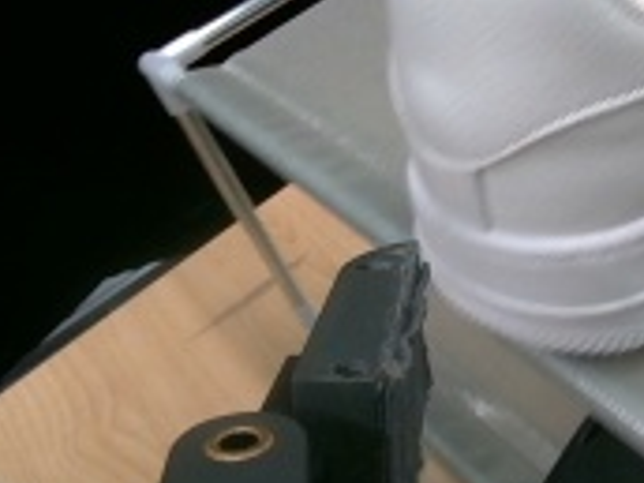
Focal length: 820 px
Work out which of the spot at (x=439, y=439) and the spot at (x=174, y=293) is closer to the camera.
The spot at (x=439, y=439).
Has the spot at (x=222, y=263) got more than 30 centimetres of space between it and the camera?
Yes.
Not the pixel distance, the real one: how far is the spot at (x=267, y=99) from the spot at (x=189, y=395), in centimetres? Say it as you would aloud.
Twenty-four centimetres.
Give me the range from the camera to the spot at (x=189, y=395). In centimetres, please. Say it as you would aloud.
Fifty-one centimetres.
